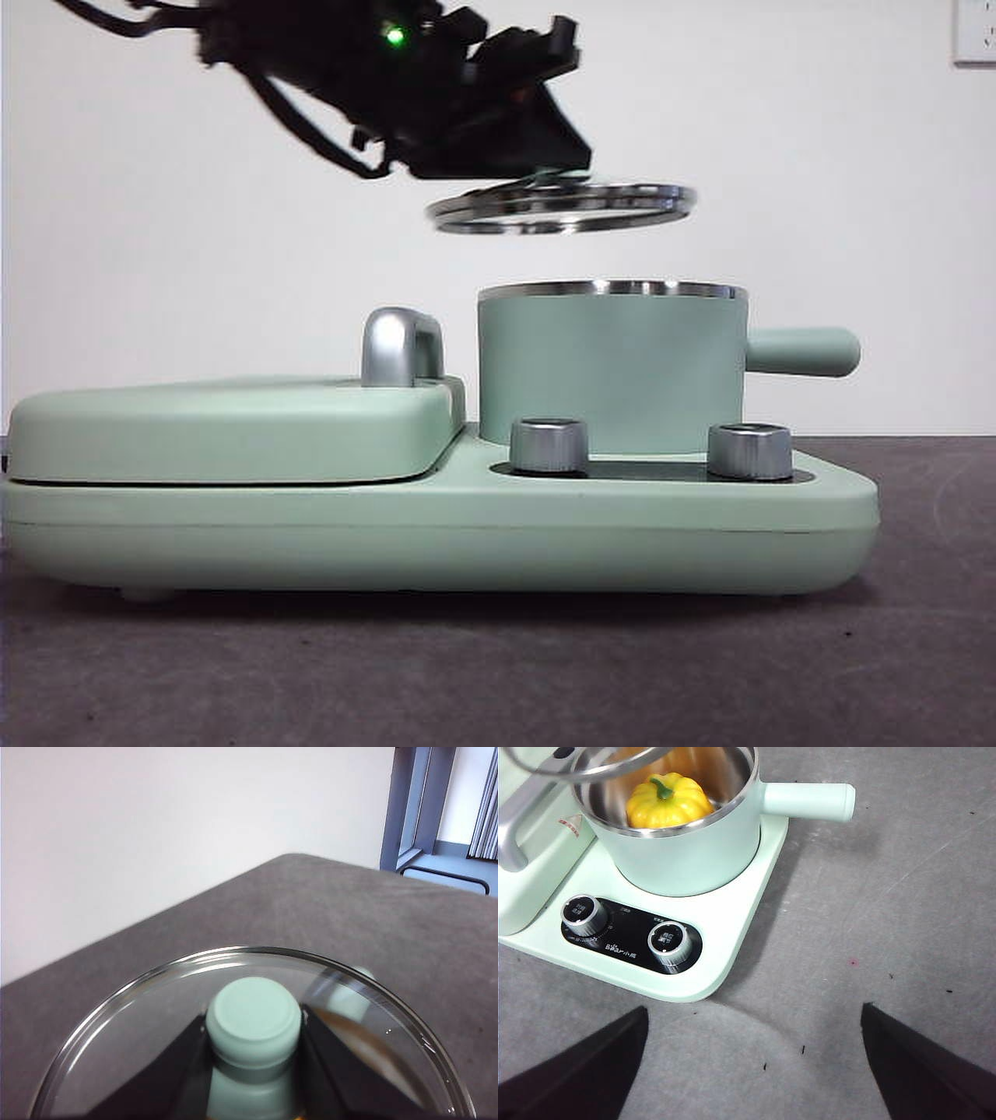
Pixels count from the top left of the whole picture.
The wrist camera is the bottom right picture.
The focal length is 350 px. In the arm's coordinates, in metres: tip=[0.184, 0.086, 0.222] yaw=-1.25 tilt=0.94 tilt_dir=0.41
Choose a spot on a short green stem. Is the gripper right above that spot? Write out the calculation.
Short green stem: at (664, 792)
Where the gripper would land: (781, 1097)
Offset right in the picture: about -0.093 m
Offset up in the picture: about 0.238 m
Picture right, in the arm's axes = (cos(yaw), sin(yaw)) = (cos(-1.25), sin(-1.25)) = (0.315, -0.949)
Picture up, in the arm's axes = (-sin(yaw), cos(yaw)) = (0.949, 0.315)
Move = offset right * picture right + offset up * picture up = -0.093 * (0.315, -0.949) + 0.238 * (0.949, 0.315) = (0.197, 0.163) m
New position = tip + move = (0.184, 0.086) + (0.197, 0.163) = (0.381, 0.249) m
Distance to move = sqrt(0.197^2 + 0.163^2) = 0.256 m
Lined up (within 0.02 m)? 0.256 >= 0.02, so no
